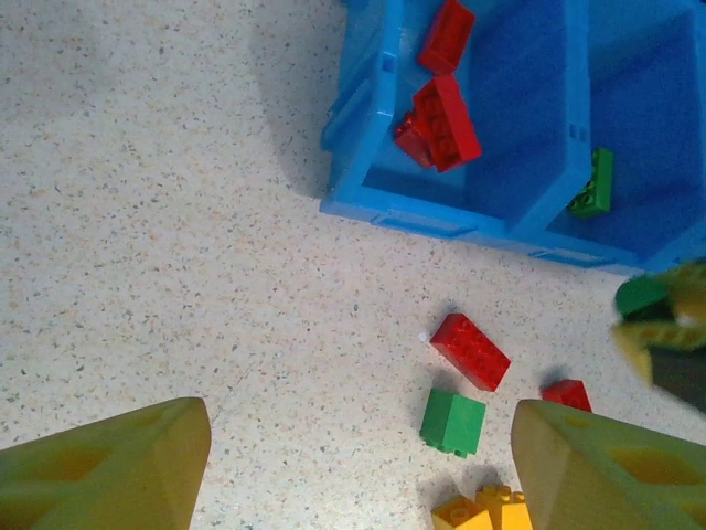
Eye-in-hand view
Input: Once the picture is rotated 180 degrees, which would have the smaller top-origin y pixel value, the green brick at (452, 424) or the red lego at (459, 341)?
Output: the green brick
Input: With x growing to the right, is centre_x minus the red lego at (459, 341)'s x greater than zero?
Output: no
